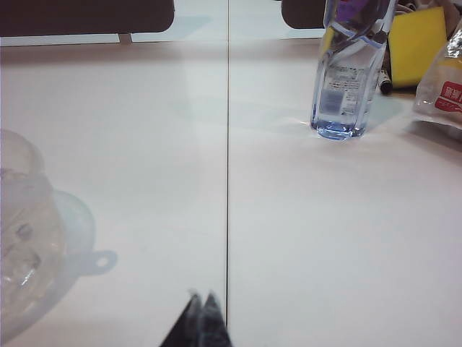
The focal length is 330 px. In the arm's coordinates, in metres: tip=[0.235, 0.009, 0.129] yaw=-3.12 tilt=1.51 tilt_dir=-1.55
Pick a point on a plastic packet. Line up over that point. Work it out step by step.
Plastic packet: pixel (445, 91)
Spot straight below the gripper: below the picture
Gap right in the picture ≈ 0.219 m
Gap up in the picture ≈ 0.272 m
Picture right, in the arm's axes = (cos(yaw), sin(yaw)) = (cos(-3.12), sin(-3.12)) = (-1.000, -0.022)
Picture up, in the arm's axes = (-sin(yaw), cos(yaw)) = (0.022, -1.000)
Move = gap right × picture right + gap up × picture up = 0.219 × (-1.000, -0.022) + 0.272 × (0.022, -1.000) = (-0.213, -0.277) m
Goal = tip + move = (0.235, 0.009) + (-0.213, -0.277) = (0.022, -0.268) m
Distance to move = √((-0.213)² + (-0.277)²) = 0.349 m
Lined up already (within 0.02 m)? 0.349 ≥ 0.02, so no
